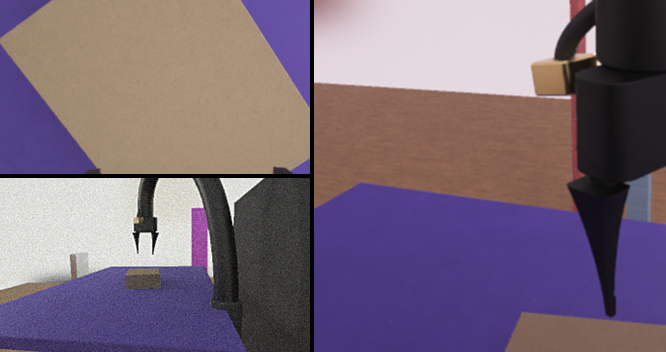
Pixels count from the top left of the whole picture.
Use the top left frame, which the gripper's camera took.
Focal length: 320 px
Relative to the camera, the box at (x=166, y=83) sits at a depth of 8.3 inches.
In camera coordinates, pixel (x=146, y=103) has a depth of 8.4 inches.
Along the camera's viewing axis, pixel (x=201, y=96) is 8.3 inches out.
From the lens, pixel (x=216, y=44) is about 8.1 inches away.
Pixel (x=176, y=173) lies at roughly 8.7 inches from the camera.
